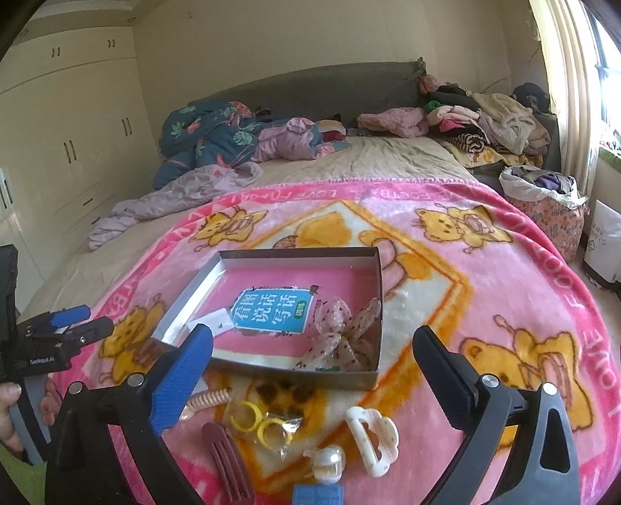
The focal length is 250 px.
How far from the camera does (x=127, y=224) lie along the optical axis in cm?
91.8

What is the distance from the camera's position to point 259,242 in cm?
53.4

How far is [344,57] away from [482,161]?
1432mm

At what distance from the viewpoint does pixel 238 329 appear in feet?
1.094

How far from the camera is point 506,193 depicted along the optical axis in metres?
1.005

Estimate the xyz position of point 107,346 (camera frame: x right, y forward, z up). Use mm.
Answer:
(-376, 318, -170)

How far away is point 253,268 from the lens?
1.506ft

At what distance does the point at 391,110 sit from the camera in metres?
1.453

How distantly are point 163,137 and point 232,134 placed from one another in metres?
0.472

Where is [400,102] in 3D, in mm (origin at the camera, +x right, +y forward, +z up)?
(695, 1587, 1167)

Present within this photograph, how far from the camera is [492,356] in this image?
0.723 ft

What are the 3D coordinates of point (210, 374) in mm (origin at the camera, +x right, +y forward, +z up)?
(-129, 274, -156)

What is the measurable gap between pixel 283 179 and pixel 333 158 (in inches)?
13.77

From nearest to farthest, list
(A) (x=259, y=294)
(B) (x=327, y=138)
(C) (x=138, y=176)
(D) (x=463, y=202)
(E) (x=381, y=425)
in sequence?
(E) (x=381, y=425) < (A) (x=259, y=294) < (D) (x=463, y=202) < (B) (x=327, y=138) < (C) (x=138, y=176)

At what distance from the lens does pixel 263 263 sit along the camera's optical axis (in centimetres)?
45.2

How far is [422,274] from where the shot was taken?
0.368 meters

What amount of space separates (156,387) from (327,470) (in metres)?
0.179

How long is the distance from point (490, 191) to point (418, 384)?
607 millimetres

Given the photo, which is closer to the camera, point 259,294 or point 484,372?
point 484,372

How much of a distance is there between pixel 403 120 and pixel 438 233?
4.122ft

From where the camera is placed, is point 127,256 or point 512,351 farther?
point 127,256

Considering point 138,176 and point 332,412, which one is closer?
point 332,412

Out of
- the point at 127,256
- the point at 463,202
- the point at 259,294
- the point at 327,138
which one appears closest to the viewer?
the point at 259,294
